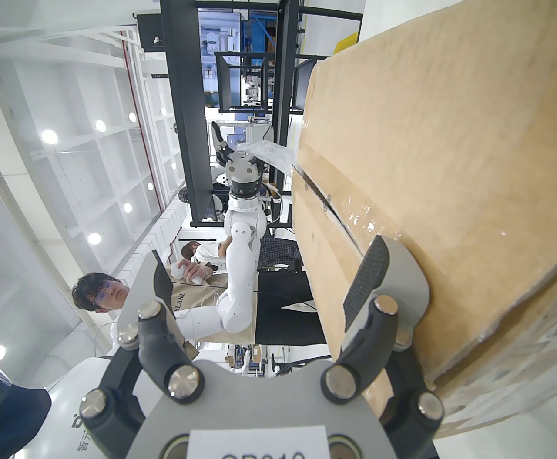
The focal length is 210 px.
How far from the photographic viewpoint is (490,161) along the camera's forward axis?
0.056 metres

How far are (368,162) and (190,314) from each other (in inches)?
24.86

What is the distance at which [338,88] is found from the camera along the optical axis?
0.168 meters

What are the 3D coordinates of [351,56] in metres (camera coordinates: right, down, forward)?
(0.057, -0.128, 0.144)

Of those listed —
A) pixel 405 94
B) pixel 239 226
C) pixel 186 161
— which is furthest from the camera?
pixel 186 161

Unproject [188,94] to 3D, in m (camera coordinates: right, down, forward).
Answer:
(-0.281, -0.447, 0.657)

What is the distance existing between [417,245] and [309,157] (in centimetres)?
19.3

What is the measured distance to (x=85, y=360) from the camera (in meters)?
0.429

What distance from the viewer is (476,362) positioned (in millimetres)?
66

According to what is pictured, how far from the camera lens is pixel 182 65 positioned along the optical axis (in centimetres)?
60.6

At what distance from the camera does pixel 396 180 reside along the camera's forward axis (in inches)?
3.96

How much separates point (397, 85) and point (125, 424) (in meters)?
0.166

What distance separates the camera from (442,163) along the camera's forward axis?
74 millimetres

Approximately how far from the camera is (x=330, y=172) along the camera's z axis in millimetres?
187

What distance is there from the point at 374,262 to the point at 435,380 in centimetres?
5.0

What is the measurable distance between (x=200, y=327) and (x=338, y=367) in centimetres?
62.9

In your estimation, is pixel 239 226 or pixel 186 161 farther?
pixel 186 161

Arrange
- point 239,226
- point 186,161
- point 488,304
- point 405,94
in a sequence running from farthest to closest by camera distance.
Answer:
point 186,161 → point 239,226 → point 405,94 → point 488,304

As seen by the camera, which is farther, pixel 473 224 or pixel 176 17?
pixel 176 17

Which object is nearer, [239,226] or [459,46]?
[459,46]

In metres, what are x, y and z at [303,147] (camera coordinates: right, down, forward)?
(0.040, -0.111, 0.279)

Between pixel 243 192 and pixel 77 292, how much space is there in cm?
102.9

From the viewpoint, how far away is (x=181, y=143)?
65.5 centimetres
